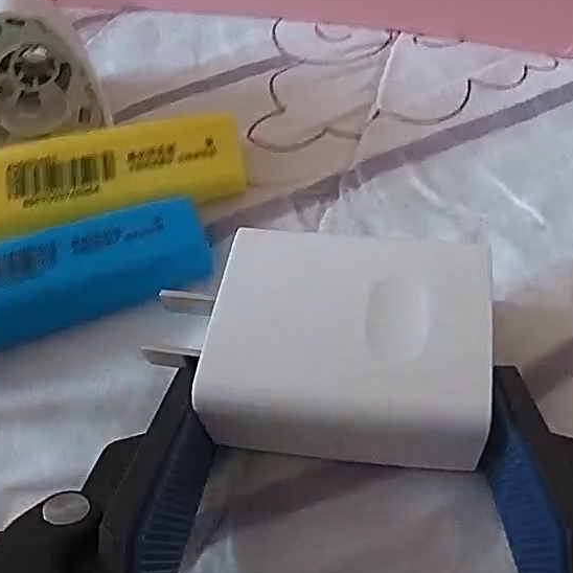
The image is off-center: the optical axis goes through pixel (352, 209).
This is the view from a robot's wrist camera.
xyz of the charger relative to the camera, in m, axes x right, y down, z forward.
(0.002, 0.020, 0.105)
